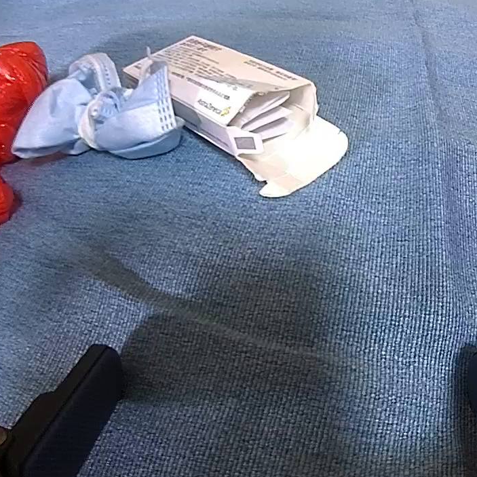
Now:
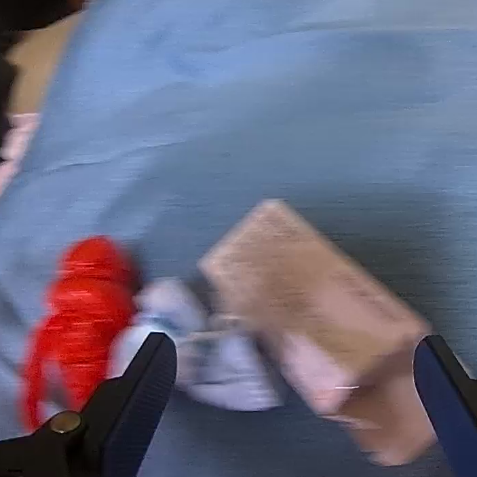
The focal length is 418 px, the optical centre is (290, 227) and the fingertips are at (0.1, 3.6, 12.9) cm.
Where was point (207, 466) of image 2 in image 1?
[96, 204]
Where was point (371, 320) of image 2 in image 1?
[272, 78]
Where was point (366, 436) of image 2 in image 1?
[259, 166]
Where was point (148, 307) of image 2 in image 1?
[64, 79]
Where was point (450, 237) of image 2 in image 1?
[336, 80]
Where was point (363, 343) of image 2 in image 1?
[261, 85]
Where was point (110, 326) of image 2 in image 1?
[23, 96]
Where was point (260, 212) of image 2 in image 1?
[182, 41]
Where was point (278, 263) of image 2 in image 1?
[195, 54]
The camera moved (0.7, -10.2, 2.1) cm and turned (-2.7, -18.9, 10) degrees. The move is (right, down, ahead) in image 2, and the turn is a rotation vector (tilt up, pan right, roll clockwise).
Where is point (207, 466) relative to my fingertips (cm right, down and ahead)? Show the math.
In image 1: (96, 204)
Lens distortion: too large to triangulate
Depth ~ 14.7 cm
Right of the camera ~ -3.3 cm
Down from the camera ~ 9.7 cm
From the fingertips = (right, down, depth) - fingertips = (-3.3, 9.7, 14.7) - (0.1, 3.6, 12.9) = (-3.4, 6.1, 1.8) cm
Between the fingers? no
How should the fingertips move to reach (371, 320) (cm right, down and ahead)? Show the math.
In image 1: (272, 78)
Lens distortion: small
With the camera's turn undone = (272, 78) rotated by (2.7, 18.9, -10) degrees = (384, 44)
Disparity in y = 44 - 320 = -276 px
Pixels from centre = 44 - 227 = -183 px
Depth = (focal length * move down - pixels from centre * move ahead) / disparity = (418 * (-10.2) - (-183) * 2.1) / (-276) = (-4263.6 - (-384.3)) / (-276) = -3879.3 / (-276) = 14.1 cm
Right of the camera = (x - centre x) * depth / focal length = (371 - 290) * 14.1 / 418 = 2.7 cm
Down from the camera = (y - centre y) * depth / focal length = (320 - 227) * 14.1 / 418 = 3.1 cm
From the fingertips = (right, down, depth) - fingertips = (2.7, 3.1, 14.1) - (0.1, 3.6, 12.9) = (2.6, -0.5, 1.2) cm
Between the fingers? maybe
